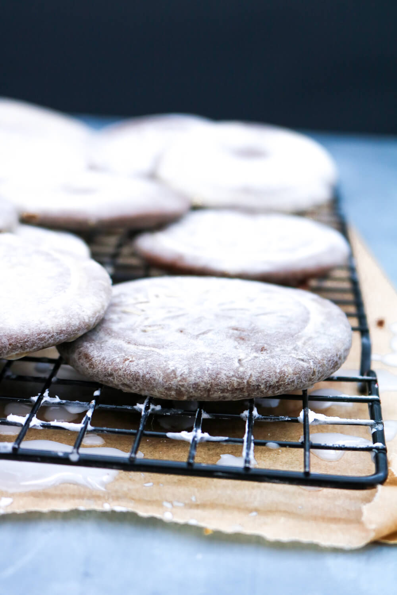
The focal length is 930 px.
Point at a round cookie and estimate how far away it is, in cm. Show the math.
Pixel: (211, 338)
Opposite edges: (58, 348), (351, 334)
Span in pixels = sqrt((351 - 58)^2 + (348 - 334)^2) = 293 px
Real span ≈ 8.5 cm
Depth = focal length * real span / span in pixels = 930 * 8.5 / 293 = 27.0 cm
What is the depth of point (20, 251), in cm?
30.0
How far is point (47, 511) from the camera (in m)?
0.237
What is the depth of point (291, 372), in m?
0.255
